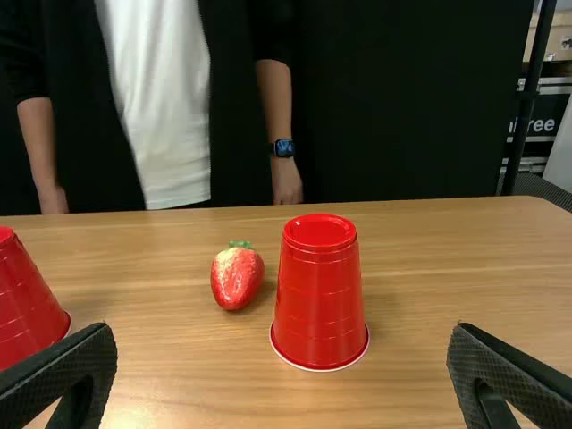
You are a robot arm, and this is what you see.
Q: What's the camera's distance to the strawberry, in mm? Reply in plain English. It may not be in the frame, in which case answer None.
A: I'd say 369mm.
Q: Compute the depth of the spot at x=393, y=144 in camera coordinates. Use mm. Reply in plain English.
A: Maybe 776mm.
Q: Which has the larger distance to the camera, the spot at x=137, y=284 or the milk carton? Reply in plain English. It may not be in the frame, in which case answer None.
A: None
